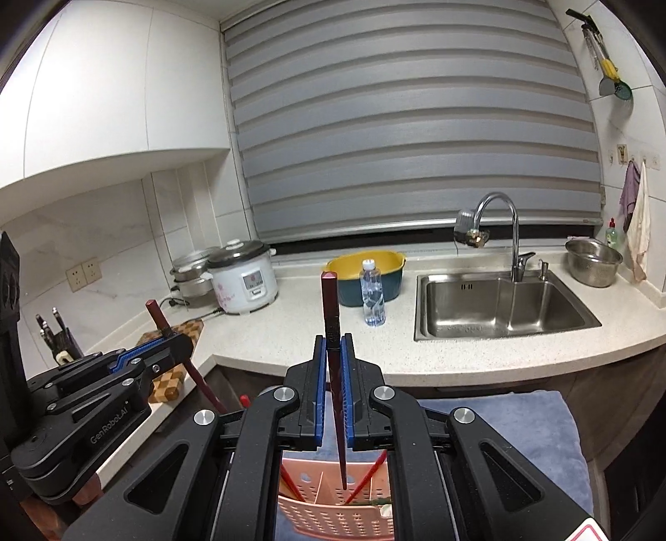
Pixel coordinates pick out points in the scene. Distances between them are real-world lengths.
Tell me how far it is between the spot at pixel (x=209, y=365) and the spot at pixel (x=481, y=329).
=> 37.5 inches
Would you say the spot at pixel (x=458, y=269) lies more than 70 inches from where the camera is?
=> no
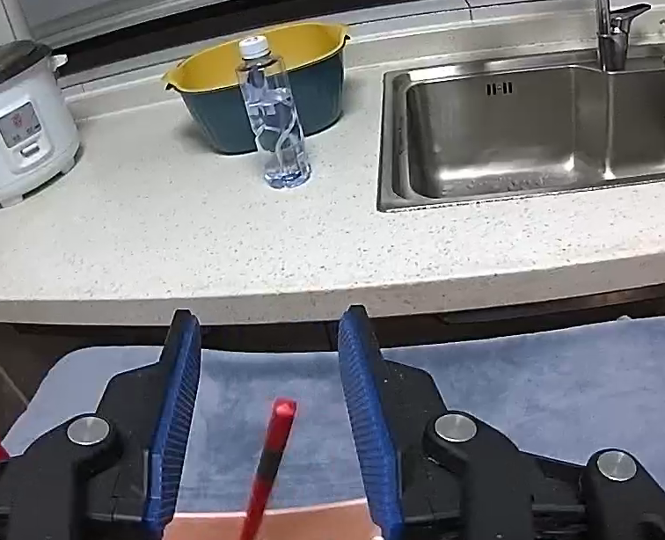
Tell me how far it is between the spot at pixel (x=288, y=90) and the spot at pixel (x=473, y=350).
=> 13.7 inches
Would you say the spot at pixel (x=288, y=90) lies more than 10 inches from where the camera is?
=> yes
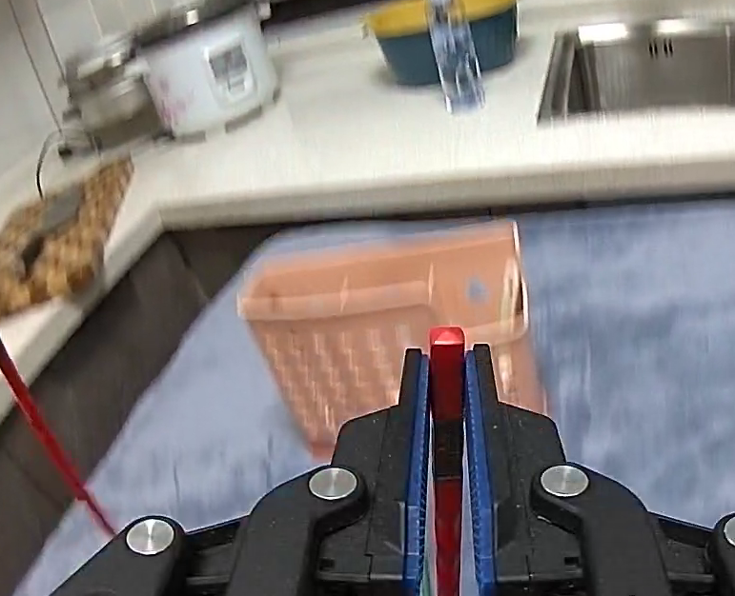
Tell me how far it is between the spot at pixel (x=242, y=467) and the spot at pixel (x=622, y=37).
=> 37.1 inches
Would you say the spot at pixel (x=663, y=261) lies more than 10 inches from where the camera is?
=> yes
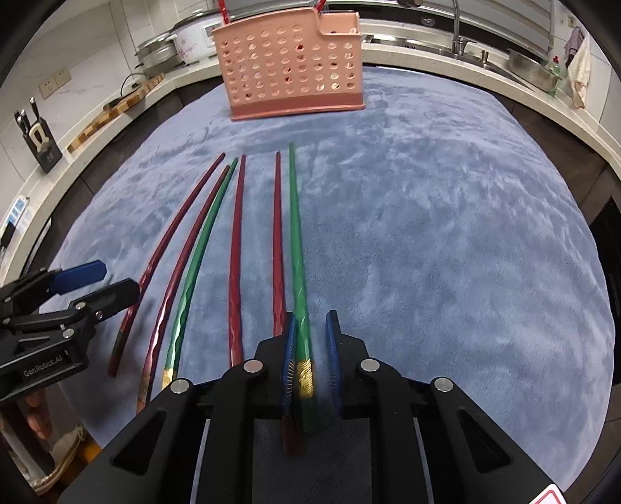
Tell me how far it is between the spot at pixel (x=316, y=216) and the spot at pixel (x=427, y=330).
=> 4.2 inches
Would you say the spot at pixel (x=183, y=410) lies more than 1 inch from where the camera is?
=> yes
